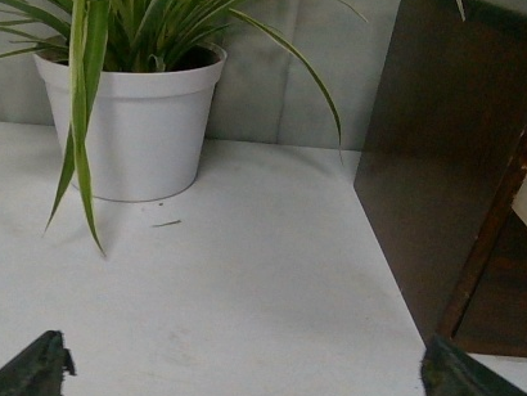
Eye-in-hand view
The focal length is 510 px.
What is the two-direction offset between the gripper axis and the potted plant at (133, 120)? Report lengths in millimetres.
Left by 59 mm, then down by 55 mm
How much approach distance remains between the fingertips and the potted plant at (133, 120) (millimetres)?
369 mm
